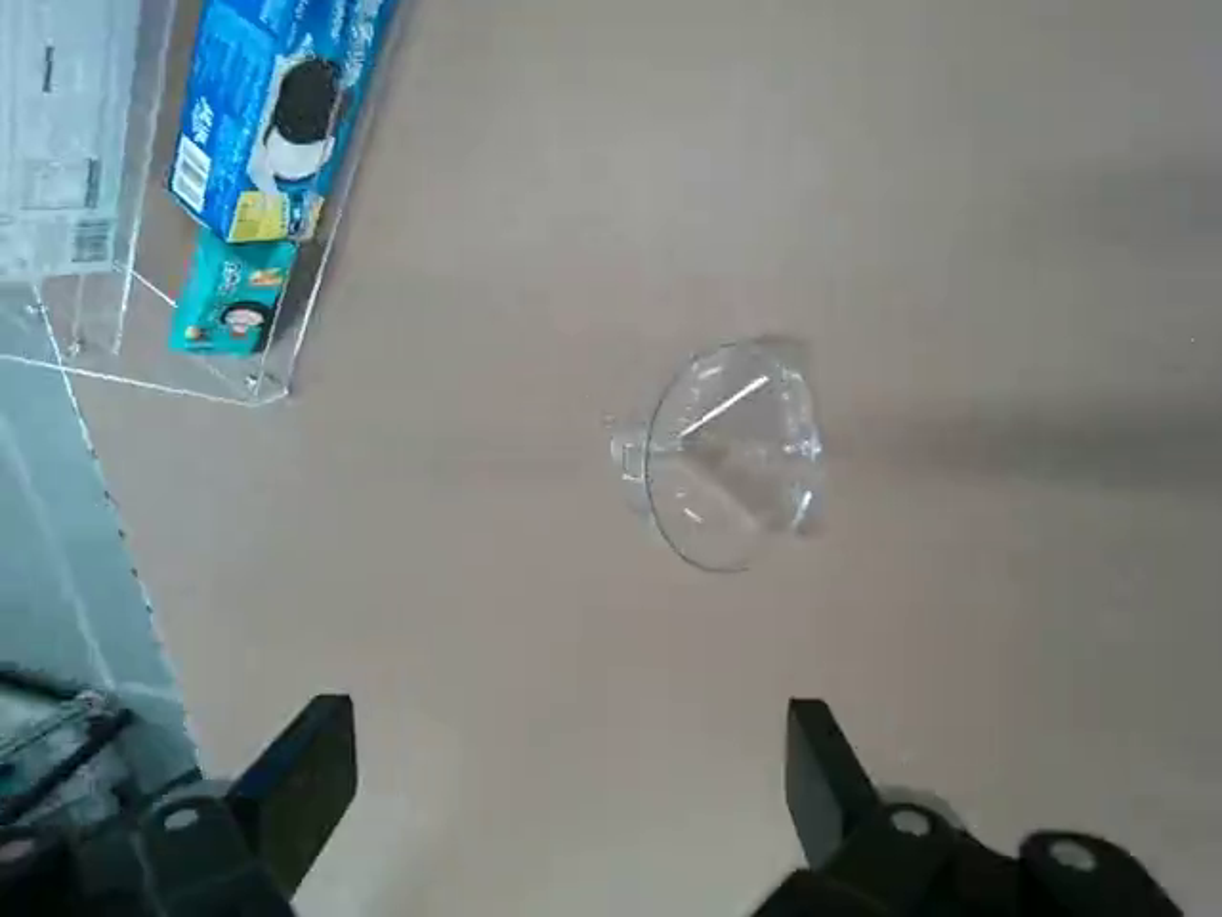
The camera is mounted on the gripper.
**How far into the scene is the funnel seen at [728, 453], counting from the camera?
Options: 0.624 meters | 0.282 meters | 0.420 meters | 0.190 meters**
0.420 meters

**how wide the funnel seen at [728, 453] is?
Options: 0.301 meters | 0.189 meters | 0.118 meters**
0.118 meters

